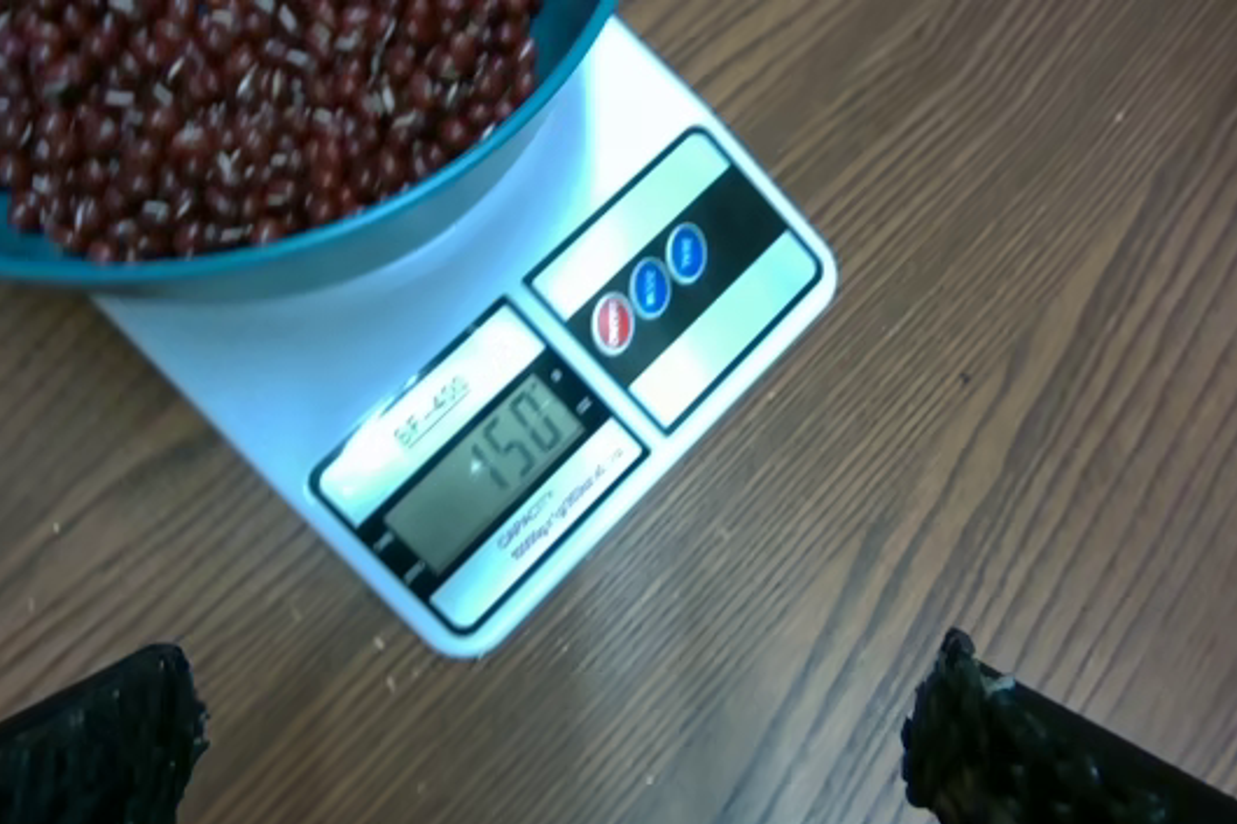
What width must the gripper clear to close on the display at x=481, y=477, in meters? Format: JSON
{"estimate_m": 0.020}
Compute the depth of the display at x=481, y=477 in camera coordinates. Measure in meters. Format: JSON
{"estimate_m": 0.191}
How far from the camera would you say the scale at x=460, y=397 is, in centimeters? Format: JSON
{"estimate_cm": 19.1}
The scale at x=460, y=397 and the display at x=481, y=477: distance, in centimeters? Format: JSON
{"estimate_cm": 2.1}
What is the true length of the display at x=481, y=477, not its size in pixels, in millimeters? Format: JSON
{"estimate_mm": 52}
